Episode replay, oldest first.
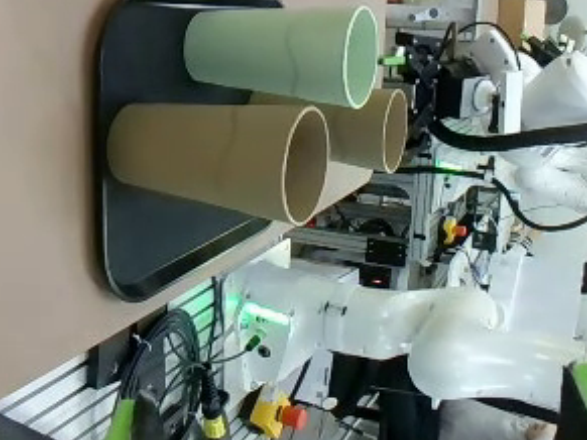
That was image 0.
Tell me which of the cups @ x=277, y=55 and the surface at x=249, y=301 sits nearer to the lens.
The cups @ x=277, y=55.
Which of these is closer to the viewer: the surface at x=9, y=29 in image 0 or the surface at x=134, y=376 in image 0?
The surface at x=9, y=29 in image 0 sits closer.
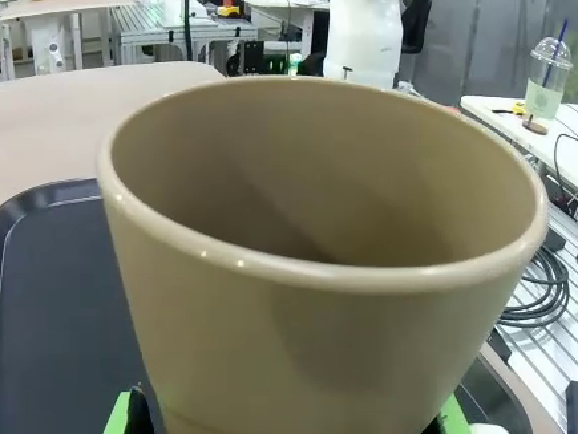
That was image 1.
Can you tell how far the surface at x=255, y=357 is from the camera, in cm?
About 6.5 cm.
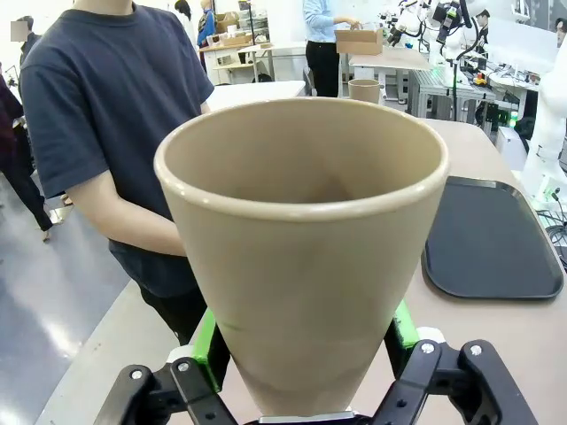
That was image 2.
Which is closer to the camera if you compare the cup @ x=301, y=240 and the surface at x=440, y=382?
the cup @ x=301, y=240
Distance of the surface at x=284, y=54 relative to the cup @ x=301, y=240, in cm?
roughly 393.4 cm
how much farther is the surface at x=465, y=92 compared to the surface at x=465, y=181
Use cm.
Just about 122.3 cm.
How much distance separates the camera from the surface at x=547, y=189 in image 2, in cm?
Approximately 72.9 cm.
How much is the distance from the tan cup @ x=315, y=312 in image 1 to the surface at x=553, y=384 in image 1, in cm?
48.9 cm
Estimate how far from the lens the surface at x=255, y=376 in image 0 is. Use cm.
Somewhere near 116.9 cm.
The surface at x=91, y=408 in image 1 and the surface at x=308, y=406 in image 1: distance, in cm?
Around 17.6 cm, point to point.
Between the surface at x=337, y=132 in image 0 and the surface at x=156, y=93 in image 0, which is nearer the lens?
The surface at x=156, y=93 in image 0 is the nearer one.
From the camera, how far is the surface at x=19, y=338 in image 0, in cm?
50.0 cm, roughly.
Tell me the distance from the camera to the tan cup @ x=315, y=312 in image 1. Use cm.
6.0 cm, roughly.
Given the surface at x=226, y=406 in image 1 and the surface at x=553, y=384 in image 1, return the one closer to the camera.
The surface at x=226, y=406 in image 1 is closer.
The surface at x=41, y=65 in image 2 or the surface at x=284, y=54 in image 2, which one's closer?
The surface at x=41, y=65 in image 2 is closer.
